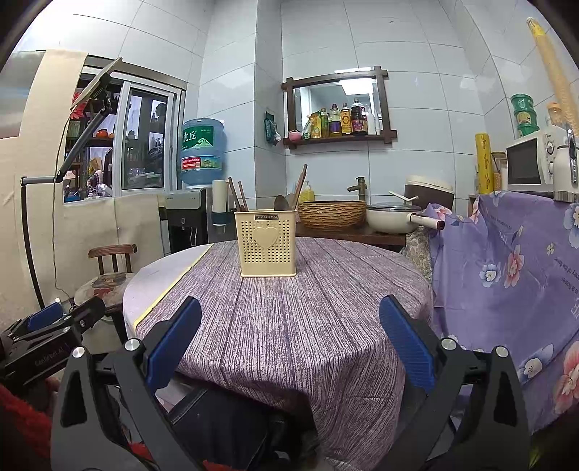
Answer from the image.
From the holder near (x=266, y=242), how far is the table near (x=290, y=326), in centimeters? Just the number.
22.6
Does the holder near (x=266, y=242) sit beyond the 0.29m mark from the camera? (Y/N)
Y
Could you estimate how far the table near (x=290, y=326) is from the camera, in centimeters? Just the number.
30.6
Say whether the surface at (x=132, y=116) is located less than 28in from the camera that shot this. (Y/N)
N
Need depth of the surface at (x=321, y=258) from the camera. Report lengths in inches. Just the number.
25.4
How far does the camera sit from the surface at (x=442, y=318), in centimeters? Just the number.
63.8
